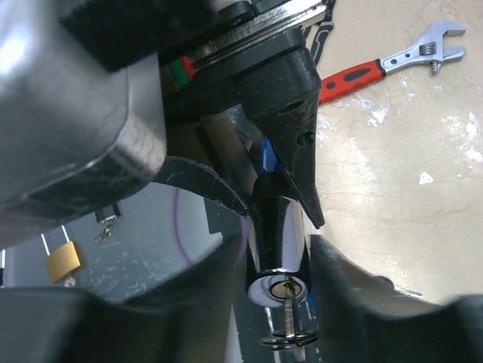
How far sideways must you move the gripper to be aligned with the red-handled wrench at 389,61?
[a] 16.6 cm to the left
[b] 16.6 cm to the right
[b]
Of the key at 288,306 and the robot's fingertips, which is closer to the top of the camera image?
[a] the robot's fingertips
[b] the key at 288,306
[a]
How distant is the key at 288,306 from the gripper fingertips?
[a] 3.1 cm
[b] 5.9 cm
[a]
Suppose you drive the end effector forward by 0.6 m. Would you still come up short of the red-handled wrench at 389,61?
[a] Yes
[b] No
[b]
